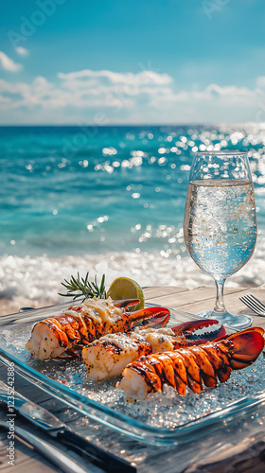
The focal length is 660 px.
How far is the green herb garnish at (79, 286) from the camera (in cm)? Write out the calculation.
Edges: (58, 293), (106, 292)
Actual size ≈ 6.1 cm
Size in the image = √((106 - 58)² + (293 - 292)²) = 48 px
Depth = focal length × actual size / size in the image = 660 × 6.1 / 48 = 83.9 cm
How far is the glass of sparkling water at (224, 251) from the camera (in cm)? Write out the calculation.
Edges: (219, 151), (219, 322)
Actual size ≈ 20.9 cm
Size in the image = 322 - 151 = 171 px
Depth = focal length × actual size / size in the image = 660 × 20.9 / 171 = 80.7 cm
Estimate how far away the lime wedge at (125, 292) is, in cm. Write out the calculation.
Edges: (109, 286), (144, 305)
Actual size ≈ 5.1 cm
Size in the image = √((144 - 109)² + (305 - 286)²) = 40 px
Depth = focal length × actual size / size in the image = 660 × 5.1 / 40 = 84.1 cm
